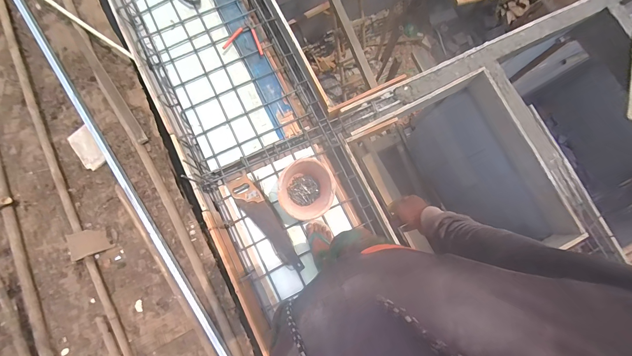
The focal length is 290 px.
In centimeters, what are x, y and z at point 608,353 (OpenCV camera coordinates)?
(15.6, 9.4, 15.5)

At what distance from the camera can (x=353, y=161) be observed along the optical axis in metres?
1.408

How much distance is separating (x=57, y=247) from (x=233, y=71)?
60.16 inches

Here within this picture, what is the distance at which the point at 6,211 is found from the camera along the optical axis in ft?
5.806

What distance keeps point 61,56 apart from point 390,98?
7.582 feet

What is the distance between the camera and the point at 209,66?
156.1 cm

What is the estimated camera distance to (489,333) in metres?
0.189

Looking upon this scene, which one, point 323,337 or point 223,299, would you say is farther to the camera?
point 223,299

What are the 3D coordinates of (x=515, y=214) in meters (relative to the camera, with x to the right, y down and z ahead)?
(1.248, 0.226, 1.820)

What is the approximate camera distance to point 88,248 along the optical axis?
173.2cm

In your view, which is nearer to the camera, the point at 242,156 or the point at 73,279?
the point at 242,156

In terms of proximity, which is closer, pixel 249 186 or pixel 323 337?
pixel 323 337

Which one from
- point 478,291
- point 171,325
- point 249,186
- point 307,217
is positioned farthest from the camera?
point 171,325

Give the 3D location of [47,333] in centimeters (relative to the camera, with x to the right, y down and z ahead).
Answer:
(-150.8, 87.0, 162.8)

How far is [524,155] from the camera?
156.1 centimetres

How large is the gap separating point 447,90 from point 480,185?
750mm

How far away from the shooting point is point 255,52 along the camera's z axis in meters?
1.567

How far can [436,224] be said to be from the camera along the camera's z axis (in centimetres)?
58.5

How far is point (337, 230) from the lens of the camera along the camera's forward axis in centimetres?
141.5

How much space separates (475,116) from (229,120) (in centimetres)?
144.1

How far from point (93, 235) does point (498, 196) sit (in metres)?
2.546

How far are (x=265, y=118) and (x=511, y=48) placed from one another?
1.382m

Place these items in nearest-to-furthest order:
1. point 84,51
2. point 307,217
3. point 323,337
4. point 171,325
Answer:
point 323,337
point 307,217
point 171,325
point 84,51
